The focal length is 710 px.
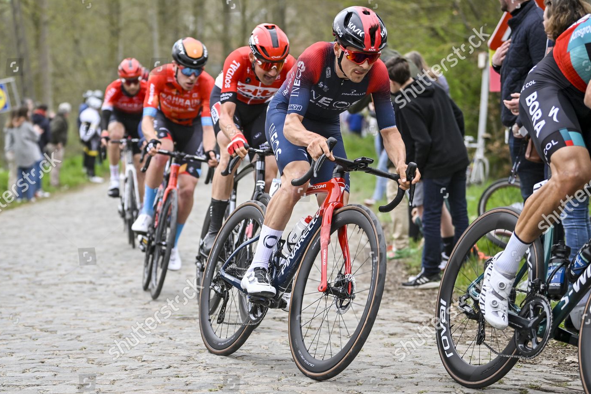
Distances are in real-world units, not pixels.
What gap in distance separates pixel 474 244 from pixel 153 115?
471 centimetres

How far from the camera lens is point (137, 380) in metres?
4.37

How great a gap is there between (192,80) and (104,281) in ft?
8.47

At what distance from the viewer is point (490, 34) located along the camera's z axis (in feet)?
42.2

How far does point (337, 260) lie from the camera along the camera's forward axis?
4.27 m

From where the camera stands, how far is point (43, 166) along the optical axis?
2209cm

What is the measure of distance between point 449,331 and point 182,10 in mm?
35082

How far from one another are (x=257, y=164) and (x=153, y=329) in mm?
1628

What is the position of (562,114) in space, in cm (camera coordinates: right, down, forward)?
(138, -43, 367)

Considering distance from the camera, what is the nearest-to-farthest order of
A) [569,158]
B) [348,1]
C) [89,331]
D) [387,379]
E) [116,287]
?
[569,158]
[387,379]
[89,331]
[116,287]
[348,1]

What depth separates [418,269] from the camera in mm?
8276

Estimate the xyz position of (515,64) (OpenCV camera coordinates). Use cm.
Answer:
(185, -111, 597)

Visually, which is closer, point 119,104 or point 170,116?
point 170,116

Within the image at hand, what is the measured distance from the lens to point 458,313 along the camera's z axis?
4485mm

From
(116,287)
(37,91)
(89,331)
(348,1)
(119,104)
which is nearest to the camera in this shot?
(89,331)

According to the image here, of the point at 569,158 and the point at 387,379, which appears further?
the point at 387,379

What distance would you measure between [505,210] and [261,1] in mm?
30866

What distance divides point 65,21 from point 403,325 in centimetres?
2743

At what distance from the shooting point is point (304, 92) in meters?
4.56

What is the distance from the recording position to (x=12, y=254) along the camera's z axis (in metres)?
10.5

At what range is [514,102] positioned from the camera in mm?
5653

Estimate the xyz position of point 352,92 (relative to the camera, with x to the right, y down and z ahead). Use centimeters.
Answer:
(38, -69, 466)

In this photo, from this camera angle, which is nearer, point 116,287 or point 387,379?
point 387,379
